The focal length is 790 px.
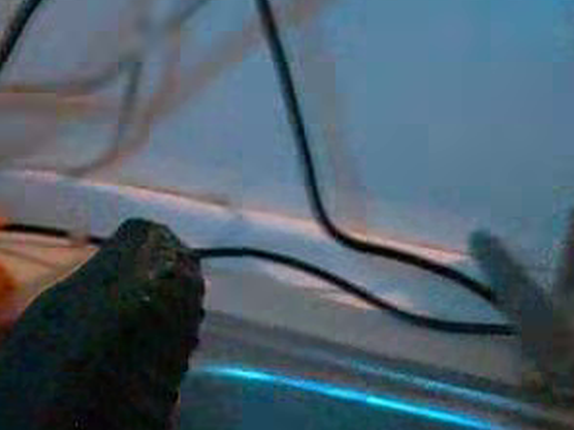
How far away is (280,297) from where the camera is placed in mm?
439

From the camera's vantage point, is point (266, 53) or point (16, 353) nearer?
point (16, 353)

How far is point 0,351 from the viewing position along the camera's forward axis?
0.075m

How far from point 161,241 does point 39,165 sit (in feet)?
1.407

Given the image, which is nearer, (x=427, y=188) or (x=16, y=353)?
(x=16, y=353)

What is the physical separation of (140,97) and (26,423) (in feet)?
1.352

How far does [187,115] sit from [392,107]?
0.408 feet

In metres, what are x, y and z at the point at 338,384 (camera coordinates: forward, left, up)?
(0.371, -0.025, -0.081)

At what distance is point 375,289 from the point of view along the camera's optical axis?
43.3cm

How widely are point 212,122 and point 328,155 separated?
7.3cm

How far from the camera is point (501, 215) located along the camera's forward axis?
0.395 m

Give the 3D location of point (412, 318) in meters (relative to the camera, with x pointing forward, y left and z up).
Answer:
(0.417, -0.068, -0.056)

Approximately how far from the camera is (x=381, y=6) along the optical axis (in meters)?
0.389

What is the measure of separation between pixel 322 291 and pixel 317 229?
36mm

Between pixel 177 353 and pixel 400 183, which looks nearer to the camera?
pixel 177 353

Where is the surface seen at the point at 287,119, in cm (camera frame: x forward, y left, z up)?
(43.0, -0.1, 5.3)

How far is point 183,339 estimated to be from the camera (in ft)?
0.315

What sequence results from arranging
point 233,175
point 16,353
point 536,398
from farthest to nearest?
point 233,175
point 536,398
point 16,353

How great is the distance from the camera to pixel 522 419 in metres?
0.351

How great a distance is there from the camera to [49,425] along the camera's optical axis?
6.4 cm

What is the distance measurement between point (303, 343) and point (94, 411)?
0.333 m

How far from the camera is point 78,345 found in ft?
0.239

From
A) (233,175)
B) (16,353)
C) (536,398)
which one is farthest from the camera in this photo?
(233,175)
